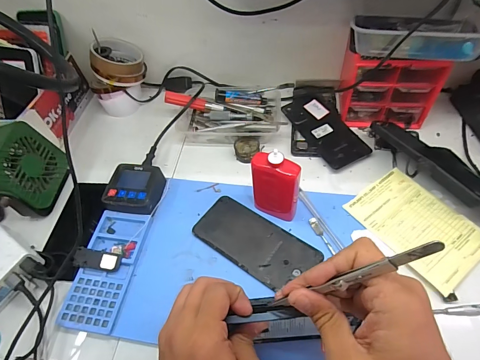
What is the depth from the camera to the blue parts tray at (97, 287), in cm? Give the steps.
Opposite edges: (128, 213), (82, 330)
Physical size parallel to the image plane ≈ 15.8 cm
Size in pixels = sqrt((128 - 82)^2 + (330 - 213)^2) = 126 px
Focal length ≈ 310 px
Depth = focal length * physical size / size in pixels = 310 * 15.8 / 126 = 38.9 cm
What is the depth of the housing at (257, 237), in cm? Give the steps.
Opposite edges: (206, 211), (300, 273)
Physical size parallel to the image plane ≈ 14.5 cm
Size in pixels = sqrt((300 - 206)^2 + (273 - 211)^2) = 113 px
Depth = focal length * physical size / size in pixels = 310 * 14.5 / 113 = 39.8 cm
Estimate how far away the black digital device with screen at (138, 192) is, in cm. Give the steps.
Opposite edges: (105, 189), (164, 189)
Physical size parallel to the image plane ≈ 8.5 cm
Size in pixels = 164 - 105 = 59 px
Depth = focal length * physical size / size in pixels = 310 * 8.5 / 59 = 44.7 cm
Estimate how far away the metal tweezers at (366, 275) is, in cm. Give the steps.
Opposite edges: (282, 306), (442, 242)
Physical size parallel to the image plane ≈ 12.8 cm
Size in pixels = sqrt((442 - 282)^2 + (306 - 242)^2) = 172 px
Depth = focal length * physical size / size in pixels = 310 * 12.8 / 172 = 23.1 cm
